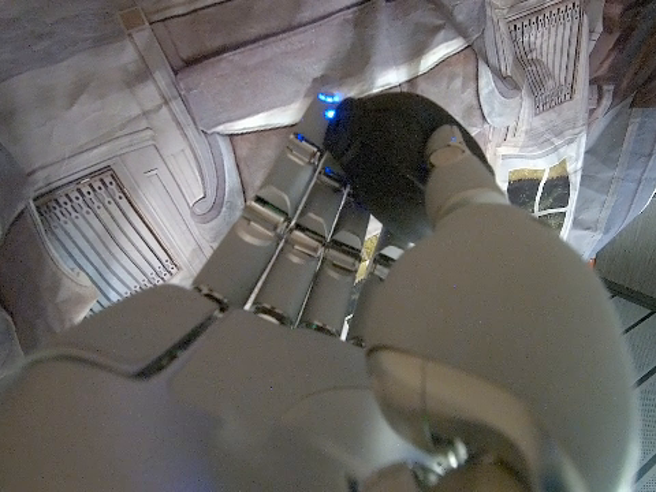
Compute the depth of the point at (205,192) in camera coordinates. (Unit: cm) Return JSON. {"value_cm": 48.7}
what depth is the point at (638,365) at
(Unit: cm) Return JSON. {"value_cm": 127.7}
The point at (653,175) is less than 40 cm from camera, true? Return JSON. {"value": false}
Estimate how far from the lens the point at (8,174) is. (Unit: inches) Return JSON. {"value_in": 15.2}
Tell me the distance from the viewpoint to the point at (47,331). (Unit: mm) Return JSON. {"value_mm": 455}
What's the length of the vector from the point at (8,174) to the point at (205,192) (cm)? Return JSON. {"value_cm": 21.4}
